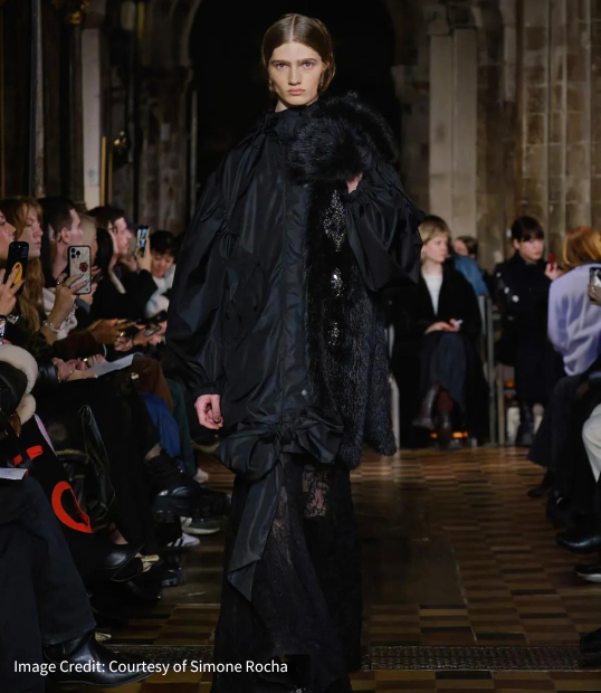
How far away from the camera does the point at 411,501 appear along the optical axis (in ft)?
28.4

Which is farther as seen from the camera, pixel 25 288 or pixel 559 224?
pixel 559 224

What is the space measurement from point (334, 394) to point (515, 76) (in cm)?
1510

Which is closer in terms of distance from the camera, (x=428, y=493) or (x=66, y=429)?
(x=66, y=429)

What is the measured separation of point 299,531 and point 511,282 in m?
7.58

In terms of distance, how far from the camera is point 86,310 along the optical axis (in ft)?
25.7

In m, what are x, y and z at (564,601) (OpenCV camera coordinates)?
(0.98, 0.95, 5.88)

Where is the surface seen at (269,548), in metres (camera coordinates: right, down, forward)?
(-0.08, 0.52, 4.11)

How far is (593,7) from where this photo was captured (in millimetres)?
14938

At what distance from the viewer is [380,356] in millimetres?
4434

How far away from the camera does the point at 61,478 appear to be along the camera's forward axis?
491 cm

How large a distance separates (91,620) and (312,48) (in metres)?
1.69

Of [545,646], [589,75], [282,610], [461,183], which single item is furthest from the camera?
[461,183]

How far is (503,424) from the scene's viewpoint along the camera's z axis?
38.4 ft

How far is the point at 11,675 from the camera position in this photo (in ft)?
13.4

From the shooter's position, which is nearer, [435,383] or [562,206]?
[435,383]

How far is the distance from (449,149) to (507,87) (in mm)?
2006

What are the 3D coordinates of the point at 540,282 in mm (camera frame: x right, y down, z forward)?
(1733, -465, 11445)

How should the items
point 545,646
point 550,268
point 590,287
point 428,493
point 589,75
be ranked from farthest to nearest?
1. point 589,75
2. point 550,268
3. point 428,493
4. point 590,287
5. point 545,646

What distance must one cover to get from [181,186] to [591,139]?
1057cm

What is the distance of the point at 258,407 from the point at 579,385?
13.0 ft

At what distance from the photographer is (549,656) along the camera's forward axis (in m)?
4.98

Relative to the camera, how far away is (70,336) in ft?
22.5
